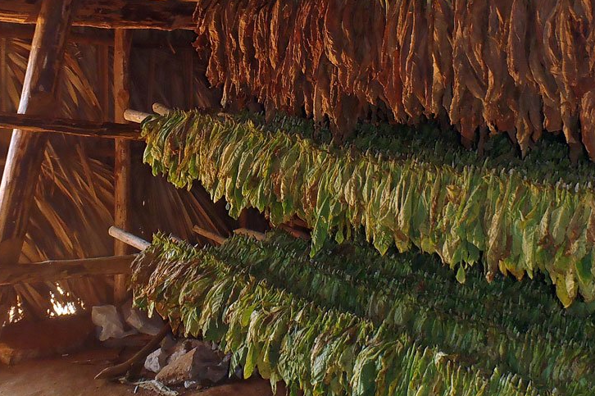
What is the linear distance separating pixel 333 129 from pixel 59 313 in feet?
11.7

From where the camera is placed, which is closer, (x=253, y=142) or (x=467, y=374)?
(x=467, y=374)

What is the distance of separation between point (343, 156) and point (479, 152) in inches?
17.8

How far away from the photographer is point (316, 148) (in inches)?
95.0

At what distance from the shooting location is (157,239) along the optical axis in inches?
143

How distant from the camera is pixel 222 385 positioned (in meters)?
4.54

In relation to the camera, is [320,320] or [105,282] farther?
[105,282]

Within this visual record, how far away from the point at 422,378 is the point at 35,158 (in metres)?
2.37

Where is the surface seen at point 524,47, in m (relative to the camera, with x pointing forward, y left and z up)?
(1.65, -0.55, 0.36)

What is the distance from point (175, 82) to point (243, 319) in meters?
3.06

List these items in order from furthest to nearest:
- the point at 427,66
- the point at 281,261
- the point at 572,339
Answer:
the point at 281,261
the point at 572,339
the point at 427,66

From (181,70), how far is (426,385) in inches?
154

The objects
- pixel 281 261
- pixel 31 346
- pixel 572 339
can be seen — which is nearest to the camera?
pixel 572 339

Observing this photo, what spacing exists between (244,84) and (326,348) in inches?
44.8

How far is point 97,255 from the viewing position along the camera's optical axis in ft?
17.5

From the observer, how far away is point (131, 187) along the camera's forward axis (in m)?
5.33

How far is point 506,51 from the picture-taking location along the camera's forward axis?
5.54ft

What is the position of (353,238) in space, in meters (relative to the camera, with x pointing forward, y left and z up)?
(3.31, -0.27, -0.20)

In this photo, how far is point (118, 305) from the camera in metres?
5.42

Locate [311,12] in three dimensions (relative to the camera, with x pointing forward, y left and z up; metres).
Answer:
(2.28, -0.05, 0.62)

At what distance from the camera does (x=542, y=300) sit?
2.68 metres

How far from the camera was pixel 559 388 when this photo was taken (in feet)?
6.57

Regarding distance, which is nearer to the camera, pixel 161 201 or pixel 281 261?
pixel 281 261
